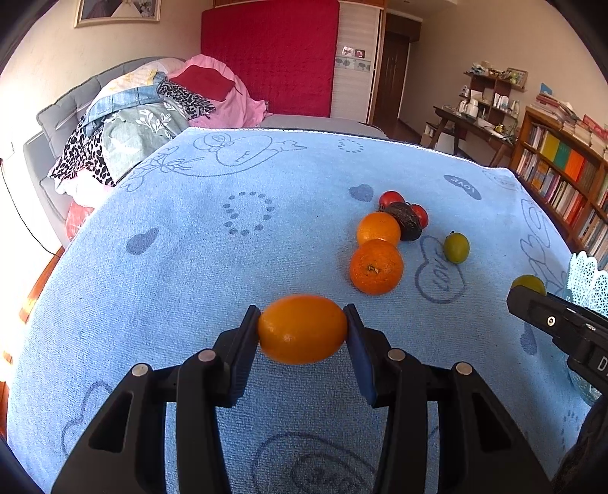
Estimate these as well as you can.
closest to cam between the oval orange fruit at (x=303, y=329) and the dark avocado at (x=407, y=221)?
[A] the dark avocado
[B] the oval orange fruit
B
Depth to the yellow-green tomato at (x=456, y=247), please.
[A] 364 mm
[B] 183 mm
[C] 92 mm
B
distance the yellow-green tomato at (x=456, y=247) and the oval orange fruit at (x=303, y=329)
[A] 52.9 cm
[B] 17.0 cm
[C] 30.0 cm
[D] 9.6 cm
B
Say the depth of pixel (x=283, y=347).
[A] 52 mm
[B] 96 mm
B
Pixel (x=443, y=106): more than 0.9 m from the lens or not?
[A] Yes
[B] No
A
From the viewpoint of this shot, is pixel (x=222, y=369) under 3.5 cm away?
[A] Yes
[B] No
B
